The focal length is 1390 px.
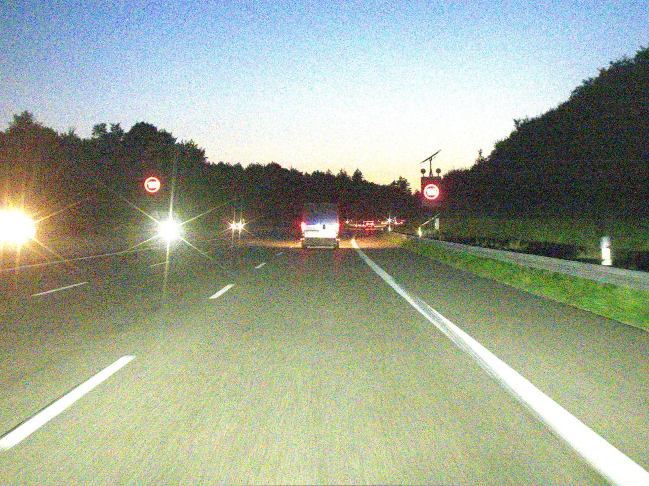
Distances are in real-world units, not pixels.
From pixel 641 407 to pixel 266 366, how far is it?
4327 millimetres

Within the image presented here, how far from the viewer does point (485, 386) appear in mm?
12852

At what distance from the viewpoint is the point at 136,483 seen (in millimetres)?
8029

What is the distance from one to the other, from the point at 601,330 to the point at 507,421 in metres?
9.28

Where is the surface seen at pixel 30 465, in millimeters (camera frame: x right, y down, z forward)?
(-1805, 1356, 8534)

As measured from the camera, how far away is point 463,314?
22785 mm

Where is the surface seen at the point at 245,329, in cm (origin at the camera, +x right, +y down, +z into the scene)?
(-108, 117, 1891)

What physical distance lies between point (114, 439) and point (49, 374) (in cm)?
418

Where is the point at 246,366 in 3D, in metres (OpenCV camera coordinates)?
(-0.81, 1.27, 14.34)

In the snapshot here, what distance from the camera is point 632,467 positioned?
8691 millimetres

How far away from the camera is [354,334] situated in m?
18.3

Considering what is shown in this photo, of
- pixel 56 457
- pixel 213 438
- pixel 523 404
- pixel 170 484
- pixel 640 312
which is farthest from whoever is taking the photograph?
pixel 640 312

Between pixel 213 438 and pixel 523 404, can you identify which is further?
pixel 523 404

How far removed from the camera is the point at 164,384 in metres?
12.7

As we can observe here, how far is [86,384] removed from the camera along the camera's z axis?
12619mm

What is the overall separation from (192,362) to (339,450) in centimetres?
572

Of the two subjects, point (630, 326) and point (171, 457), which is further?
point (630, 326)

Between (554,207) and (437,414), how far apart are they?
2280 inches

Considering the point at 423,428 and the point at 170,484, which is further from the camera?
the point at 423,428

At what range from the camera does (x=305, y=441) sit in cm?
957

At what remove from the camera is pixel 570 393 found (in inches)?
488

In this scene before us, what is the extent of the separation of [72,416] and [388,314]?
39.4 ft

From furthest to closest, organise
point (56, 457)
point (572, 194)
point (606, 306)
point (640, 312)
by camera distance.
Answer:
point (572, 194), point (606, 306), point (640, 312), point (56, 457)
